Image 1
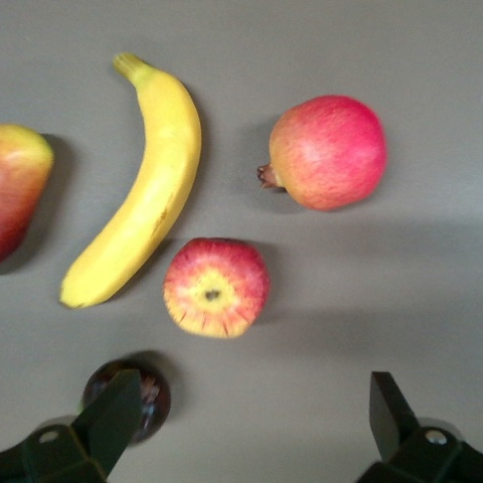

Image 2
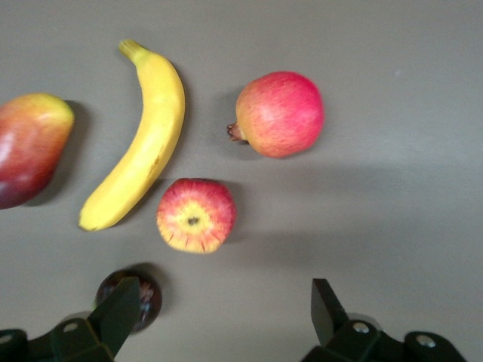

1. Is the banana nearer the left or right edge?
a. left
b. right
a.
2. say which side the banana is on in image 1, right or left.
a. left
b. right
a.
